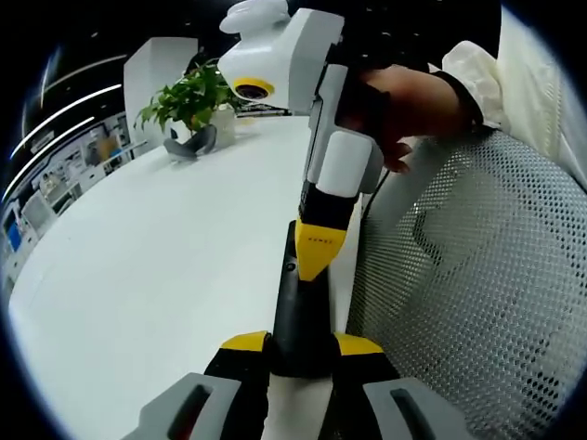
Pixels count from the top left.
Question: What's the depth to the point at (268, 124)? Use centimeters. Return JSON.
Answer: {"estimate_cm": 94.5}

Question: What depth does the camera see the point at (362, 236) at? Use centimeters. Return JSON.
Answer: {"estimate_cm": 22.1}

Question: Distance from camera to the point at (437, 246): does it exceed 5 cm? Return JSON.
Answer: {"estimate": true}

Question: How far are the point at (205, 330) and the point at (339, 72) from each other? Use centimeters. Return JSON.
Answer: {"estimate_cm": 18.4}

